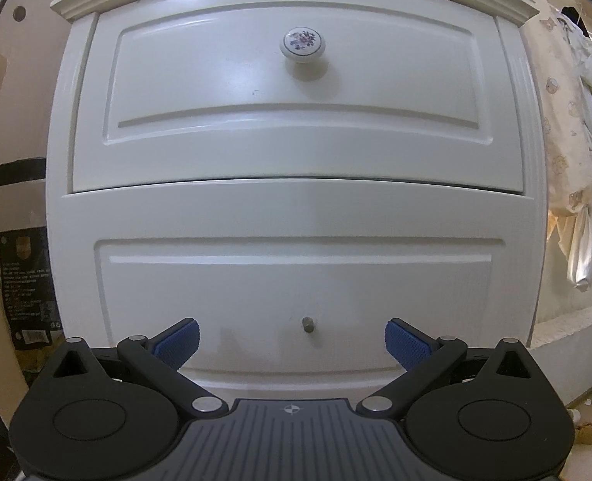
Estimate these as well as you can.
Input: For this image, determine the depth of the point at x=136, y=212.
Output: I'd estimate 7.3 in.
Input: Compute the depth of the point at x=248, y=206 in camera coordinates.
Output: Looks like 7.3 in.
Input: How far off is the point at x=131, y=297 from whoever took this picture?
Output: Estimated at 7.6 in.
